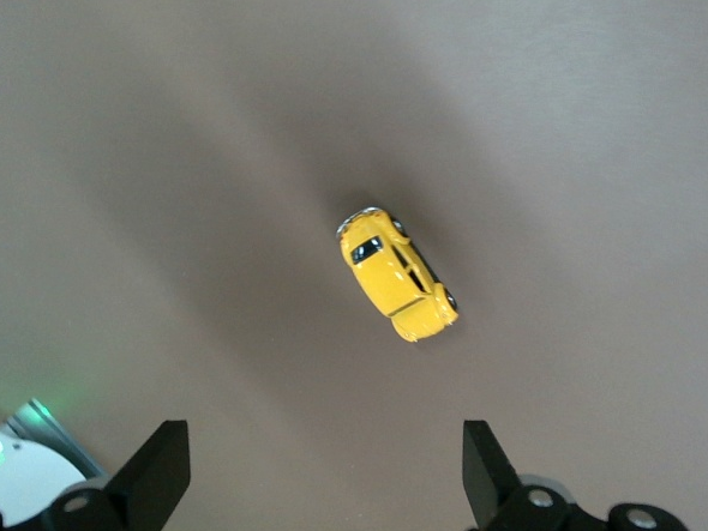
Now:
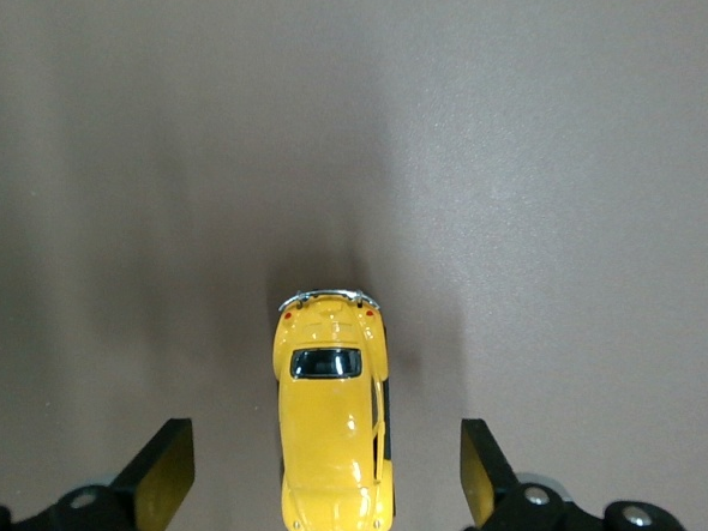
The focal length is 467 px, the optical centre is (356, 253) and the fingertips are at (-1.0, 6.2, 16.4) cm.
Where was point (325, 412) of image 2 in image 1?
[379, 272]
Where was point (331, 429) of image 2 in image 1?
[388, 279]
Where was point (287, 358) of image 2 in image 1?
[349, 257]
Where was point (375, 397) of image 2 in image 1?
[399, 253]
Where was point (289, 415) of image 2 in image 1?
[364, 282]
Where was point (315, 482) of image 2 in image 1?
[398, 308]
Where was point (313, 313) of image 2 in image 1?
[352, 229]
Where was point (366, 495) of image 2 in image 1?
[432, 303]
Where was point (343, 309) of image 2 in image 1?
[364, 220]
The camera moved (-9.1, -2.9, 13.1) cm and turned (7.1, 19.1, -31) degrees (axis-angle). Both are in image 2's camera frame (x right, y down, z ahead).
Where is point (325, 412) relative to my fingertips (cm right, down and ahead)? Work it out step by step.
In image 1: (379, 272)
Lens distortion: small
Without the rotation = (379, 272) rotated by (-7.1, -19.1, 31) degrees = (196, 297)
Disparity in x = 196 - 325 = -129 px
Pixels from centre = 196 - 356 = -160 px
Depth = (focal length × move right - pixels from centre × move ahead) / disparity = (467 × (-9.1) - (-160) × 13.1) / (-129) = (-4249.7 - (-2096)) / (-129) = -2153.7 / (-129) = 16.7 cm
Right of the camera = (x - centre x) × depth / focal length = (325 - 356) × 16.7 / 467 = -1.1 cm
Down from the camera = (y - centre y) × depth / focal length = (412 - 253) × 16.7 / 467 = 5.7 cm
Offset = (right, down, depth) - fingertips = (-1.1, 5.7, 16.7) - (-1.0, 6.2, 16.4) = (-0.1, -0.5, 0.3) cm
Would closing now pinch that exact spot? yes
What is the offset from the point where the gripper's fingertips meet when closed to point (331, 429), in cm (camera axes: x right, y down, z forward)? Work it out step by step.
In image 1: (388, 279)
Lens distortion: small
Without the rotation = (388, 279) rotated by (-7.1, -19.1, 31) degrees = (201, 308)
Disparity in x = 201 - 331 = -130 px
Pixels from centre = 201 - 356 = -155 px
Depth = (focal length × move right - pixels from centre × move ahead) / disparity = (467 × (-9.1) - (-155) × 13.1) / (-130) = (-4249.7 - (-2030.5)) / (-130) = -2219.2 / (-130) = 17.1 cm
Right of the camera = (x - centre x) × depth / focal length = (331 - 356) × 17.1 / 467 = -0.9 cm
Down from the camera = (y - centre y) × depth / focal length = (429 - 253) × 17.1 / 467 = 6.4 cm
Offset = (right, down, depth) - fingertips = (-0.9, 6.4, 17.1) - (-1.0, 6.2, 16.4) = (0.1, 0.2, 0.7) cm
Would closing now pinch that exact spot? maybe
